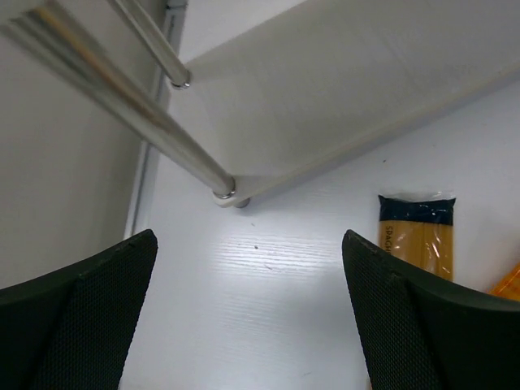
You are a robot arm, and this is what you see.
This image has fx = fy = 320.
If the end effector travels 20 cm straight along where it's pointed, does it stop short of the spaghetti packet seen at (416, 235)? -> Nope
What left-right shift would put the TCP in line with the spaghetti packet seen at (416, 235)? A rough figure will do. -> Right 18 cm
